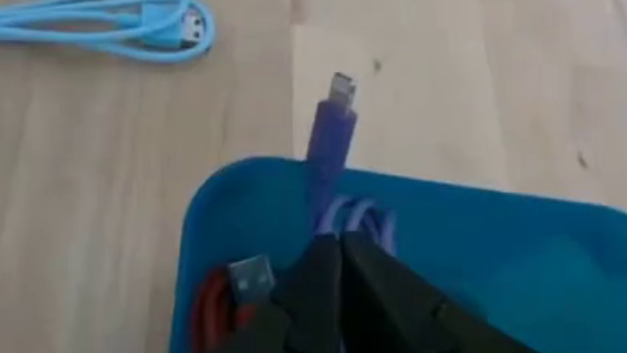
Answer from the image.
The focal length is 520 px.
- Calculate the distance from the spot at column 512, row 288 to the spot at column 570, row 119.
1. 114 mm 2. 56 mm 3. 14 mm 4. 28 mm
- 1.
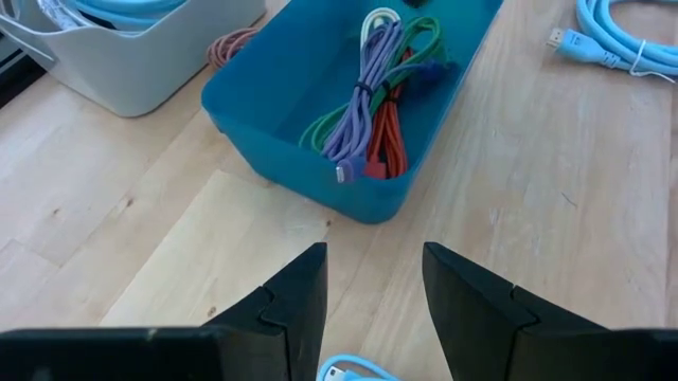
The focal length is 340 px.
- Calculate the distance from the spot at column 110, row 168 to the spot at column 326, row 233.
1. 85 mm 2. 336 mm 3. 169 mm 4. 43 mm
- 3.
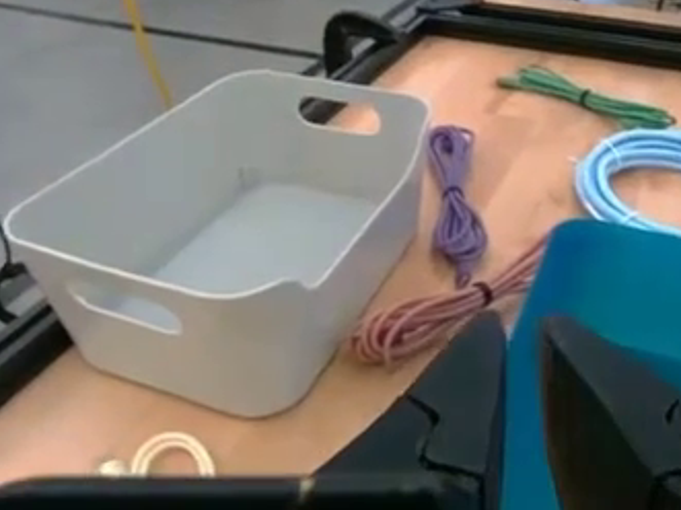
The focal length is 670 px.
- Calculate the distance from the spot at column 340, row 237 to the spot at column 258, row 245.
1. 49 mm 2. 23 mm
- 1.
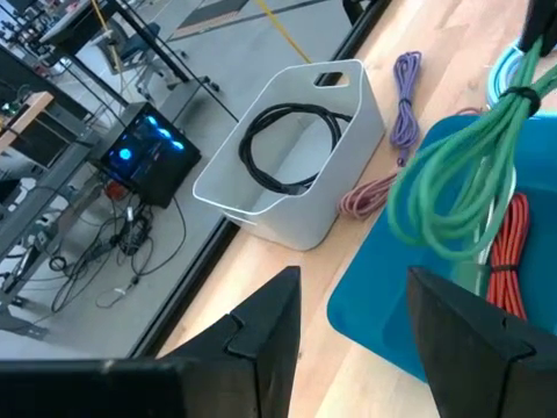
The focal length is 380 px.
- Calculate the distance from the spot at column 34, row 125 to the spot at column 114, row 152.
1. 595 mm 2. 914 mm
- 1.
